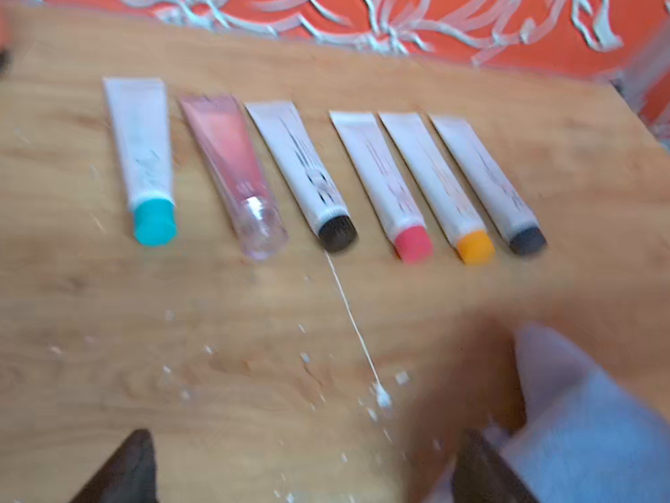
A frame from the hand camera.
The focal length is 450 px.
> Work out how far the gripper fingertips are from the tubes seen at (303,166). (in inches)
roughly 12 inches
